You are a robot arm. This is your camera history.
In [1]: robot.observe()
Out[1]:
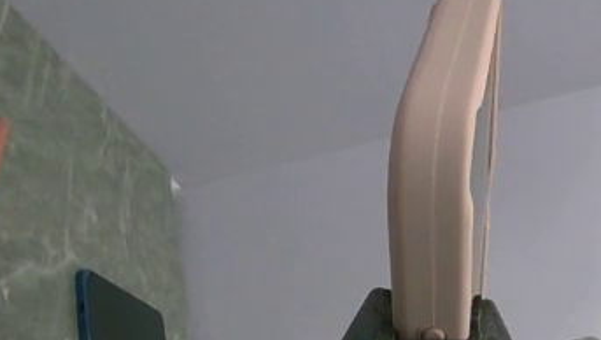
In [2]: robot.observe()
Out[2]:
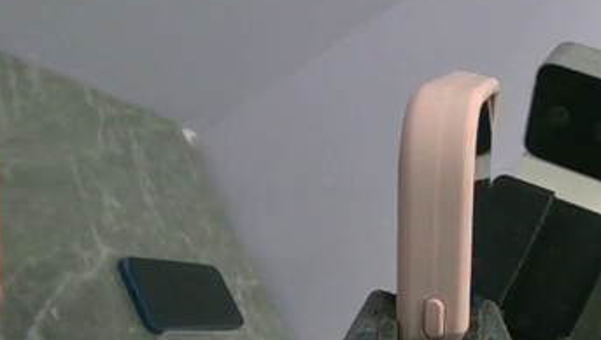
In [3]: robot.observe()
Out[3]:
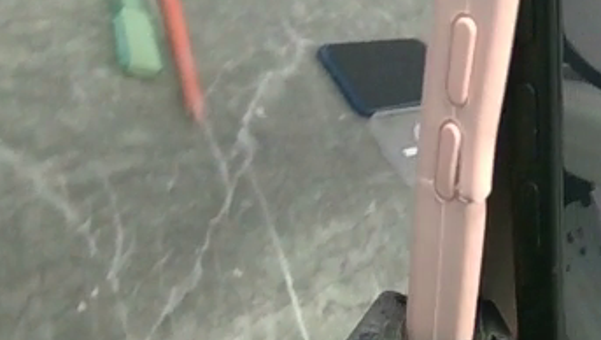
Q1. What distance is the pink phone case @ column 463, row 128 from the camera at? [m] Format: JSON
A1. {"result_m": 0.102}

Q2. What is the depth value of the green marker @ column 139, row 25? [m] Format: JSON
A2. {"result_m": 0.529}

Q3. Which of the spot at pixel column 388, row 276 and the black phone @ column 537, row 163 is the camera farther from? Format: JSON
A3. {"result": "spot at pixel column 388, row 276"}

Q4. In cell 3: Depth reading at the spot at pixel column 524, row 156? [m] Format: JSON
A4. {"result_m": 0.127}

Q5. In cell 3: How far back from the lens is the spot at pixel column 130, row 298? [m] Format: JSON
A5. {"result_m": 0.417}

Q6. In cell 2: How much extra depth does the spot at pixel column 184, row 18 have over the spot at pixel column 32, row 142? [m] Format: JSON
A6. {"result_m": 0.119}

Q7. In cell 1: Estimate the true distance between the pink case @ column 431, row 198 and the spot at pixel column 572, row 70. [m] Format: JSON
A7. {"result_m": 0.875}

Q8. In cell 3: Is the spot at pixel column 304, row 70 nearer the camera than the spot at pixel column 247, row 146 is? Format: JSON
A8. {"result": false}

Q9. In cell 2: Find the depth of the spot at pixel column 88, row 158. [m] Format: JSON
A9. {"result_m": 0.741}

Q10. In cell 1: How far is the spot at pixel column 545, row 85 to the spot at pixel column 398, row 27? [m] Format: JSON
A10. {"result_m": 0.252}

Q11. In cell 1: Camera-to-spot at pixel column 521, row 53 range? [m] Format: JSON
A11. {"result_m": 0.861}

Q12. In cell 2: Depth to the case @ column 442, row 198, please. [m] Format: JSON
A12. {"result_m": 0.116}

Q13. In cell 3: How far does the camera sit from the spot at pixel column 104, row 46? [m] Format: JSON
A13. {"result_m": 0.520}

